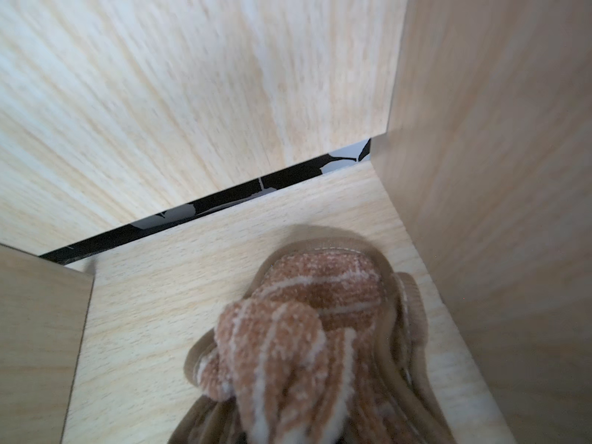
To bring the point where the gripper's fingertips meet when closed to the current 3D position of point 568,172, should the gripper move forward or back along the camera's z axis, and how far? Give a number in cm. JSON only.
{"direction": "back", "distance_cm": 4.4}

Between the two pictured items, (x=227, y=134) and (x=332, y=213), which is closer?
(x=227, y=134)

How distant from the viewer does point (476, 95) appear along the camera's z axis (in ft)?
0.210

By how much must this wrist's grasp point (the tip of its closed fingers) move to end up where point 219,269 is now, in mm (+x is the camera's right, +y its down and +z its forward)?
(-38, -29, 39)

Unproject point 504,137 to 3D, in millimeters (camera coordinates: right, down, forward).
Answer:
(48, -18, 60)

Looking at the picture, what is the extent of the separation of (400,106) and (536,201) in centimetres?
5.5

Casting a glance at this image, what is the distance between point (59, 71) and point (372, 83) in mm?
97

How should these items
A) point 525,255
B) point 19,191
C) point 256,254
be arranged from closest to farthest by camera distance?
point 525,255
point 19,191
point 256,254

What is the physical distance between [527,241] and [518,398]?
0.052 meters

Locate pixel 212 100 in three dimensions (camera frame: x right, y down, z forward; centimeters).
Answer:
(-2.8, -3.8, 8.3)

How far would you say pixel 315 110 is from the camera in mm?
97

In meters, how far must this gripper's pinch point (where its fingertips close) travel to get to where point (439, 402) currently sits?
0.059

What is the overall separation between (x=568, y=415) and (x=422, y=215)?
65mm

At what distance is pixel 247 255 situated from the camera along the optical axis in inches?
5.26

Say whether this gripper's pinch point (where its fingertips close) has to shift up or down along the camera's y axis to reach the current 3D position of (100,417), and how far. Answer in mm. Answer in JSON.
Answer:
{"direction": "down", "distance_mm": 31}

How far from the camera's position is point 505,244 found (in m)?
0.068

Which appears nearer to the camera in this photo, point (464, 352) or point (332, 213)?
point (464, 352)

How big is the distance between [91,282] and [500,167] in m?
0.192

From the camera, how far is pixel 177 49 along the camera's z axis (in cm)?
6.9

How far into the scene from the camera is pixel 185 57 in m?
0.071

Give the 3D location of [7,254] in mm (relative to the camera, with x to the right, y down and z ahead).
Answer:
(-130, 14, 105)

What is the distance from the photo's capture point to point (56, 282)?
0.399ft

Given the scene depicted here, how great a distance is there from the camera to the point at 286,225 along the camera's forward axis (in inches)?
5.46

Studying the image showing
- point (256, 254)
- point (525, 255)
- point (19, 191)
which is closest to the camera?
point (525, 255)

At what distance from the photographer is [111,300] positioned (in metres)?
0.134

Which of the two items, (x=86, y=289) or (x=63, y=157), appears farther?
(x=86, y=289)

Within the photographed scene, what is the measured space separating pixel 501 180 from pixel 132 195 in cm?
12.7
